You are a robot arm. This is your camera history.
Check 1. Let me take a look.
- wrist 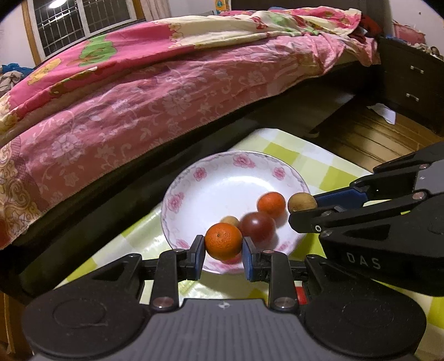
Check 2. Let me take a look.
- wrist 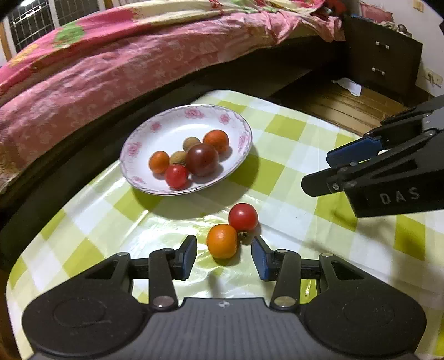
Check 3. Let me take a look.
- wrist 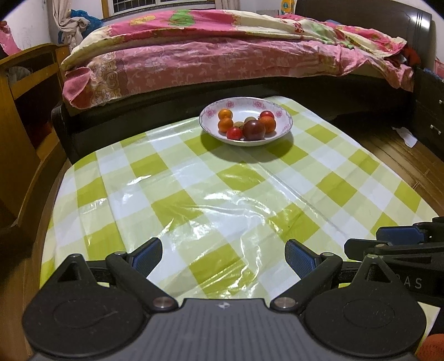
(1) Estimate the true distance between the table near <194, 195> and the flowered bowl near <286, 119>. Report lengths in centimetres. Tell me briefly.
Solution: Around 23.8 centimeters, point to point.
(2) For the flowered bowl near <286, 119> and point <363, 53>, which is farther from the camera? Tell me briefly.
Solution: Point <363, 53>, I'd say.
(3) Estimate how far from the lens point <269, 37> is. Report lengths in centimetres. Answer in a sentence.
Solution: Its depth is about 42.4 centimeters.
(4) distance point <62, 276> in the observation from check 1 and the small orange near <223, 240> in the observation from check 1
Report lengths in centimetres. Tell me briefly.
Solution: Best guess: 27.6 centimeters.
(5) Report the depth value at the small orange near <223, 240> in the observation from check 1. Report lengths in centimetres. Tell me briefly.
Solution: Around 14.0 centimeters.
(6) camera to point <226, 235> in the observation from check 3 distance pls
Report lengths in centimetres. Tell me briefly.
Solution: Around 24.3 centimeters.
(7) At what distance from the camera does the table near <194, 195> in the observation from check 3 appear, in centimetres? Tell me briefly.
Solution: 29.0 centimeters, roughly.
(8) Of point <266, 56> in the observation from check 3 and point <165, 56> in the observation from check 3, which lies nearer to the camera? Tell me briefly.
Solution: Point <165, 56> in the observation from check 3, I think.
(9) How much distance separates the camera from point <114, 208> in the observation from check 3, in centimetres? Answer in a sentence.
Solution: The depth is 26.9 centimeters.
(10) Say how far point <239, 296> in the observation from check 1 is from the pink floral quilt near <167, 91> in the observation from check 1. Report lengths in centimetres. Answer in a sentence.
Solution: It's about 26.8 centimeters.
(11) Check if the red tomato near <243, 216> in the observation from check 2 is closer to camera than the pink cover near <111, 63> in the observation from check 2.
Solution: Yes.
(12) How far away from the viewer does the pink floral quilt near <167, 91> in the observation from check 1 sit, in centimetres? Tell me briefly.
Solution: Close to 25.1 centimeters.
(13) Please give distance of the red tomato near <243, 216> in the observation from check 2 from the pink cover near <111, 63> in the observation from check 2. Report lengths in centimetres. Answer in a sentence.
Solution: It's about 29.9 centimeters.
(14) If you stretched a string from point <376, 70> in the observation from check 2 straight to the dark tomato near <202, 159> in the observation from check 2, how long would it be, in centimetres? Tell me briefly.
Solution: Somewhere around 140.2 centimeters.
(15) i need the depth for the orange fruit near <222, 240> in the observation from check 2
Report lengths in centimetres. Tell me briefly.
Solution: 18.3 centimeters from the camera.
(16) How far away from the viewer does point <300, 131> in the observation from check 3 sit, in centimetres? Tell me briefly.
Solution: Maybe 39.4 centimeters.
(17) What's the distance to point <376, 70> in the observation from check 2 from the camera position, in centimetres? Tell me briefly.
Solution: About 87.2 centimeters from the camera.
